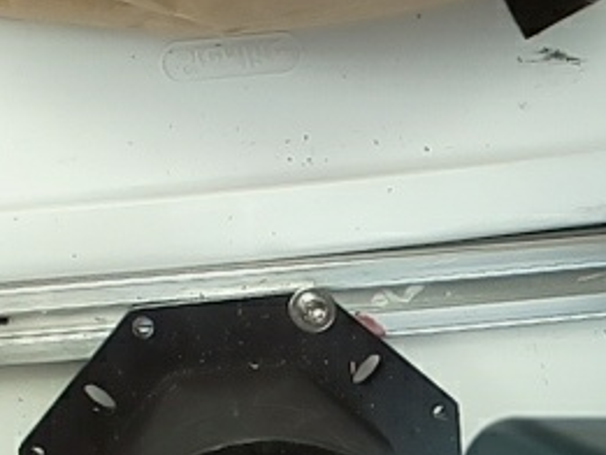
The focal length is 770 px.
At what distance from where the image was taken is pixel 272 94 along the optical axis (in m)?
0.277

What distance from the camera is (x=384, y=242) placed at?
11.00 inches

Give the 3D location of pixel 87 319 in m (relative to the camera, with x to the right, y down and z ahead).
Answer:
(-0.075, 0.033, 0.264)

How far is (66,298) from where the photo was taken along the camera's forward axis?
264 mm

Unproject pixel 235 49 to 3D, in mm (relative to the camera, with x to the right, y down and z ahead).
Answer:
(-23, -64, 275)

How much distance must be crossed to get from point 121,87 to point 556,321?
177 millimetres

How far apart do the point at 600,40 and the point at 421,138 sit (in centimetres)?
7.5

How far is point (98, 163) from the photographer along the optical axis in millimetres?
265

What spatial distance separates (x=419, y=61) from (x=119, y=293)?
135 millimetres

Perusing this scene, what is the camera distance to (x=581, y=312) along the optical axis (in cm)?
29.4

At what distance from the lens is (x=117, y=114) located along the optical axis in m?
0.267

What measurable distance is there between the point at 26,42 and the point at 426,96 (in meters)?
0.144

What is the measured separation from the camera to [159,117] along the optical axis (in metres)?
0.270

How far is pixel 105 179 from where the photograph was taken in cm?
26.5

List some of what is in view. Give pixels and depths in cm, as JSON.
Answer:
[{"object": "white worktop", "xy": [249, 145], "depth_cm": 27.5}]
